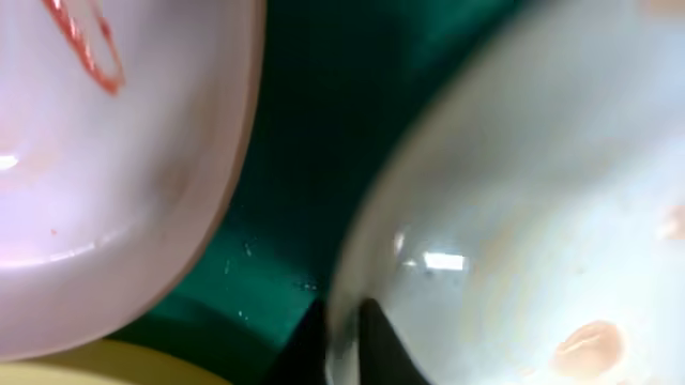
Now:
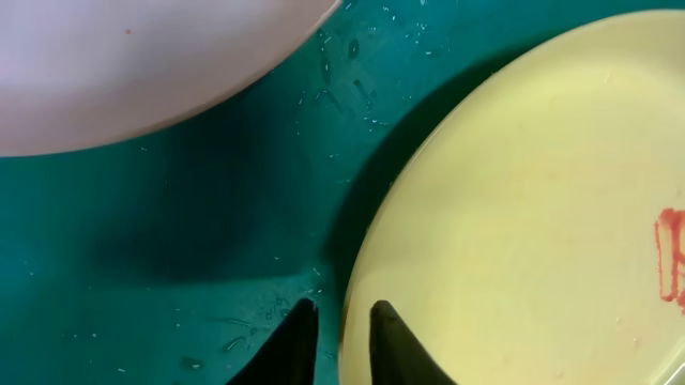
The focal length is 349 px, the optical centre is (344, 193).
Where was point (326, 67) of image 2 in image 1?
[242, 240]
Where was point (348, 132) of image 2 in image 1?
[275, 292]
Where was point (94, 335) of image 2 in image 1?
out of view
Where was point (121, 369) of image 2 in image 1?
out of view
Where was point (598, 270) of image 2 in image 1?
out of view
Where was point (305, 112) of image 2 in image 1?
[229, 278]
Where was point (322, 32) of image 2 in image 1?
[231, 210]
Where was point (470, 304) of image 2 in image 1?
out of view
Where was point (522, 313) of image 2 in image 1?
out of view
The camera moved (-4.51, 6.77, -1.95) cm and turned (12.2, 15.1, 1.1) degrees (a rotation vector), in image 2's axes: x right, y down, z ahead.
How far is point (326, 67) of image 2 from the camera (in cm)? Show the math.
Same point in image 1: (242, 240)
Lens distortion: small
Without the rotation = (242, 240) rotated by (-12.2, -15.1, -1.1) degrees = (123, 335)
Parallax in y = 335 − 67 = 268 px
Pixels from centre = 335 − 193 = 142 px
Depth = (focal length × move down − pixels from centre × move ahead) / parallax = (349 × 6.77 − 142 × (-1.95)) / 268 = (2362.73 − (-276.9)) / 268 = 2639.63 / 268 = 9.8 cm
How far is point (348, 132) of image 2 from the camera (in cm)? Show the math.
Same point in image 1: (275, 292)
Lens distortion: small
Without the rotation = (275, 292) rotated by (-12.2, -15.1, -1.1) degrees = (162, 397)
Parallax in y = 397 − 132 = 265 px
Pixels from centre = 397 − 193 = 204 px
Depth = (focal length × move down − pixels from centre × move ahead) / parallax = (349 × 6.77 − 204 × (-1.95)) / 265 = (2362.73 − (-397.8)) / 265 = 2760.53 / 265 = 10.4 cm
